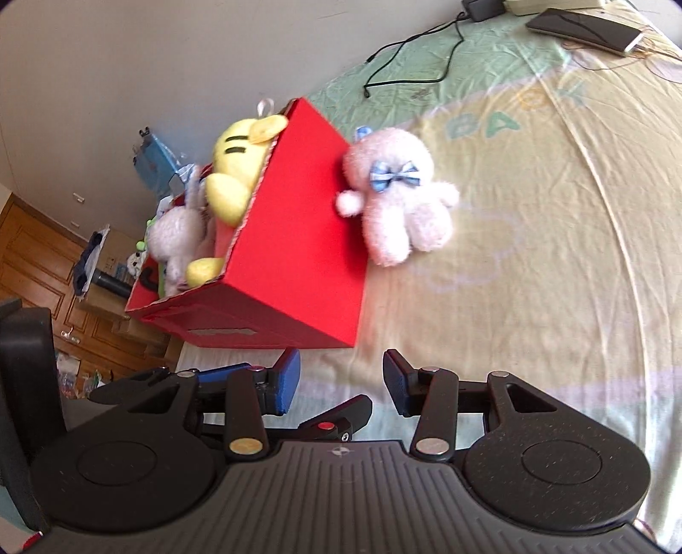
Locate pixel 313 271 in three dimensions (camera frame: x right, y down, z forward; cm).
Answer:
(-2.1, -0.3, 23.2)

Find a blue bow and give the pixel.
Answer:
[384,177]

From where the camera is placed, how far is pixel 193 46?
55.0 centimetres

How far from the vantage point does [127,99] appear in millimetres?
705

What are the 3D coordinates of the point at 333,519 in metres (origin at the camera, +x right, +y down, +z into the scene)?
(-0.001, 0.037, 0.039)

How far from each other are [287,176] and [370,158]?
0.069 meters

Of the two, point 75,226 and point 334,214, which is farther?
point 75,226

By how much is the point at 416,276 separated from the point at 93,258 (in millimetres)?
1412

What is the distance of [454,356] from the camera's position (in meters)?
0.198

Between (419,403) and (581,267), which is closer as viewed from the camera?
(419,403)

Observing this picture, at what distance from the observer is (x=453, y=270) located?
8.98 inches

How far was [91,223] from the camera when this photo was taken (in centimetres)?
164.7

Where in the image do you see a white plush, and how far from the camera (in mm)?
[174, 230], 296 mm

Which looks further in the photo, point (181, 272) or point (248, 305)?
point (181, 272)

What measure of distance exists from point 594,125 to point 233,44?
2.317ft

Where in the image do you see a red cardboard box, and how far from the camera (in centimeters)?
[294, 247], 22.1 centimeters

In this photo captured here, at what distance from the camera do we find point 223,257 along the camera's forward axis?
8.58 inches

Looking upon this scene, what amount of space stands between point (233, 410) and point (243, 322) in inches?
7.04

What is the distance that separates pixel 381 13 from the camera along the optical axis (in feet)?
1.461

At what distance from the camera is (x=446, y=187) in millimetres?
248
